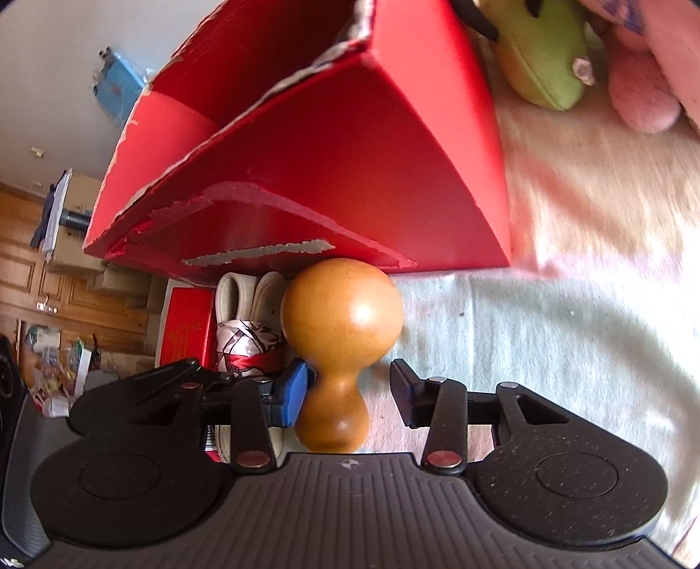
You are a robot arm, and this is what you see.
The camera is separated from point (556, 38) by 10 cm.
Comparing the big open red cardboard box at (359, 166) and the orange-brown wooden gourd at (341, 346), the smaller distance from the camera belongs to the big open red cardboard box.
The estimated depth of point (383, 173) from the camera is 8 cm.
Of point (134, 298) and point (572, 334), the shallower in depth is point (572, 334).
The distance from the orange-brown wooden gourd at (341, 346) to point (212, 233) is 7 cm.
